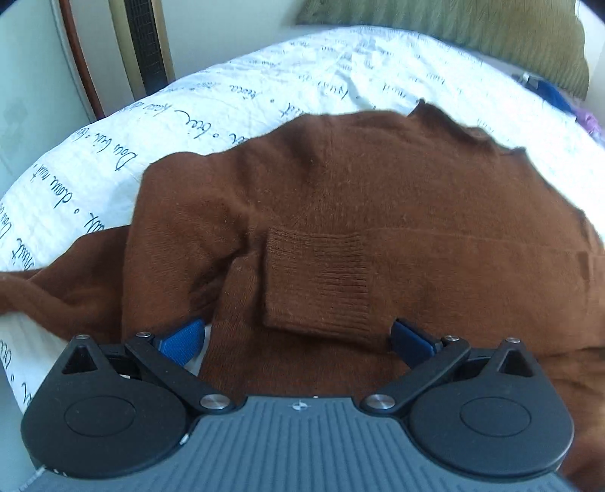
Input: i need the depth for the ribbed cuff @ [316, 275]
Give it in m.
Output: 0.170 m.
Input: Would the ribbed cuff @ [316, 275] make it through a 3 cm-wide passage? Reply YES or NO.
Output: NO.
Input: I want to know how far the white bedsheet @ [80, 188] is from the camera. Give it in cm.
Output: 20.4 cm.
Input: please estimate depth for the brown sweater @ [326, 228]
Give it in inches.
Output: 7.5 in.
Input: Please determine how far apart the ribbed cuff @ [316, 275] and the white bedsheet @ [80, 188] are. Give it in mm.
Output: 231 mm.
